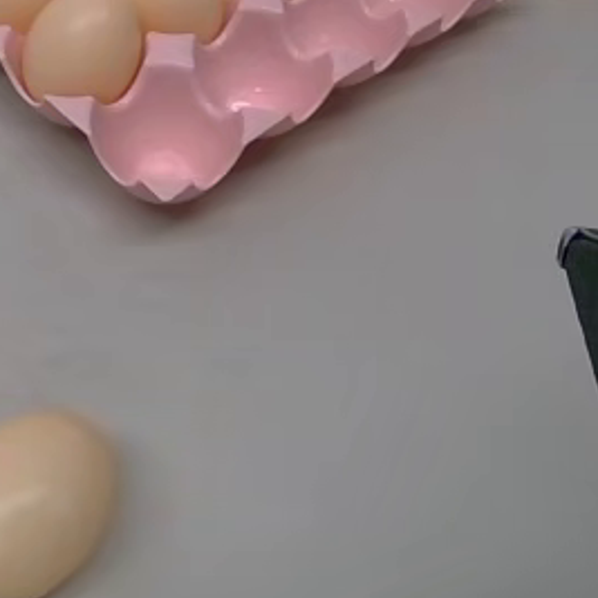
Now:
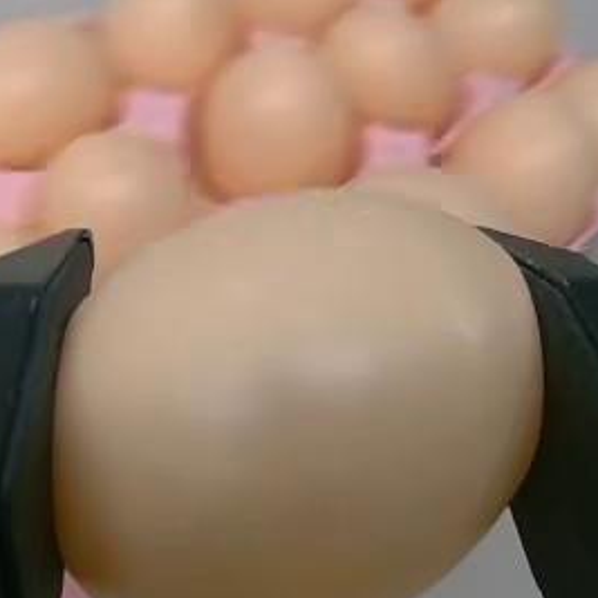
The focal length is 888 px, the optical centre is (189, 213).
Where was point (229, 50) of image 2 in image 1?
out of view
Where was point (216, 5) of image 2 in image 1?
out of view
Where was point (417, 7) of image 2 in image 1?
out of view
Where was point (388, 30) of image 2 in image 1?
out of view
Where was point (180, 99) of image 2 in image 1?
out of view
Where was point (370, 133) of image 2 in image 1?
out of view
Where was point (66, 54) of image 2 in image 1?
out of view
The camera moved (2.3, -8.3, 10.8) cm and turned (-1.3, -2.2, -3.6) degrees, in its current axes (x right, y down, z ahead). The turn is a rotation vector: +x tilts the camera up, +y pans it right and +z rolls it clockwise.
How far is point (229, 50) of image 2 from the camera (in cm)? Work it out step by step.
Match in image 1: out of view, so can't triangulate
Depth: about 22.5 cm
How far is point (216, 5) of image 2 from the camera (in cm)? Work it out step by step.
Match in image 1: out of view, so can't triangulate
Depth: about 22.9 cm
